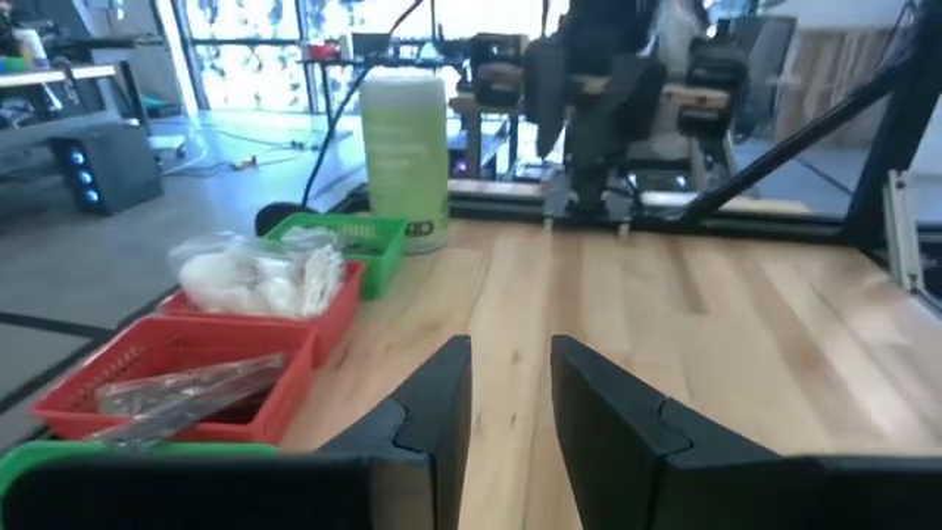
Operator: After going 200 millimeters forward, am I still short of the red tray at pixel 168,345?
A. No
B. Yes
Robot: B
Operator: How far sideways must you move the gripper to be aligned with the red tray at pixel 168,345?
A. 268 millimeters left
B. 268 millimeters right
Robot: A
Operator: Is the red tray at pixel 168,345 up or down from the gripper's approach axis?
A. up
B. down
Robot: B
